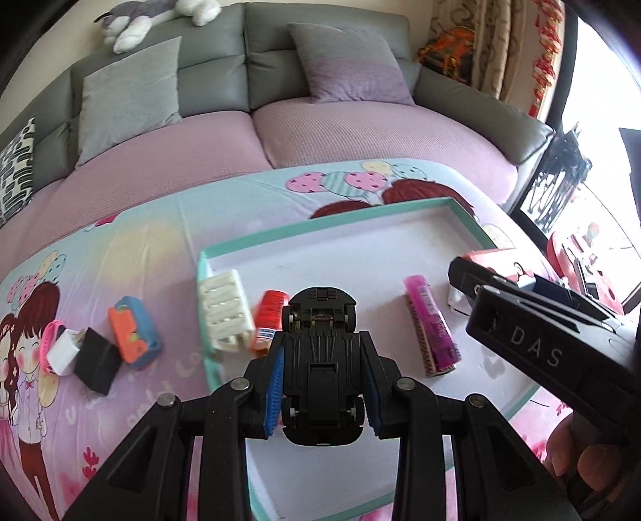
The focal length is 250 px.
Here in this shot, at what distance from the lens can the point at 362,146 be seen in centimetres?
43.7

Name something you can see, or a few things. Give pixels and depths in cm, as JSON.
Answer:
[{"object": "black toy car", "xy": [321, 361], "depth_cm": 9.9}, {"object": "tray", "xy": [333, 233], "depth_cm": 24.2}]

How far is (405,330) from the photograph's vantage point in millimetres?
192

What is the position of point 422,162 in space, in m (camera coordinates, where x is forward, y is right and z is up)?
(0.389, 0.189, 0.208)

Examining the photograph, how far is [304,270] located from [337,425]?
155mm

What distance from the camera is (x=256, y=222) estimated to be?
0.867 feet

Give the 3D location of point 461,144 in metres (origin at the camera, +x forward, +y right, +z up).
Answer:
(0.516, 0.383, 0.355)

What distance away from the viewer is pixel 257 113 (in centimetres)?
69.2

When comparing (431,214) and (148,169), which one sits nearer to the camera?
(431,214)

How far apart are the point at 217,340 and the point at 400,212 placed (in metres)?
0.22

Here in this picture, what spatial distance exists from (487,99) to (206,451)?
1112 millimetres

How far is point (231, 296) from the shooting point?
0.15 meters

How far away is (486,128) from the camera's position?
1.945 ft

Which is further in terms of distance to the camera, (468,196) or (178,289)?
(468,196)

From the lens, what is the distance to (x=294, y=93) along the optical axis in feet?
2.24

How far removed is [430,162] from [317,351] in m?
0.44

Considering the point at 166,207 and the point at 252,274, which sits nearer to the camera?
the point at 252,274

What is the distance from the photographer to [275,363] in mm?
90
